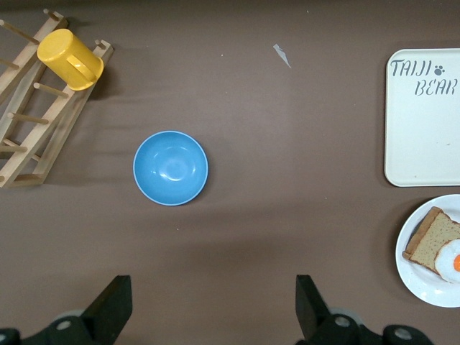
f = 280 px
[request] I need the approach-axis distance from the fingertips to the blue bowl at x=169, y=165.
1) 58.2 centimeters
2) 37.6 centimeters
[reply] 2
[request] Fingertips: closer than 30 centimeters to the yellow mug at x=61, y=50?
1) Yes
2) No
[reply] 2
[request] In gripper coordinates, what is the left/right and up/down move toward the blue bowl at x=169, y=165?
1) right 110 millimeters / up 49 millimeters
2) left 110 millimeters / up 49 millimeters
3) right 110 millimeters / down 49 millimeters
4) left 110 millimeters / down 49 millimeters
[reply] 2
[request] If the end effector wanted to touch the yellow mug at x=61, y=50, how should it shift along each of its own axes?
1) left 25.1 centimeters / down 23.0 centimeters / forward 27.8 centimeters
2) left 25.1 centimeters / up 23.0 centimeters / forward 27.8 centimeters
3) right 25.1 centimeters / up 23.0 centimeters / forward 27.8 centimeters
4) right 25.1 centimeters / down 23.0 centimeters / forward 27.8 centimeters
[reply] 2
